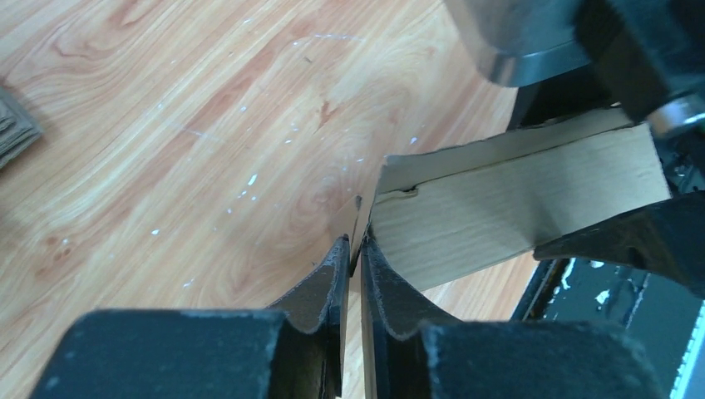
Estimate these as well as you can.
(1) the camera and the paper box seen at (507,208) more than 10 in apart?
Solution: no
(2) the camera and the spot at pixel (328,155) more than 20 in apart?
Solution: no
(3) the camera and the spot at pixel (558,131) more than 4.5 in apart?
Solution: yes
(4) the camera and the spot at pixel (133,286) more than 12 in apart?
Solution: no
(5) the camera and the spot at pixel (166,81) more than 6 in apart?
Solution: yes
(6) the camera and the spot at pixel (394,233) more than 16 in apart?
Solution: no
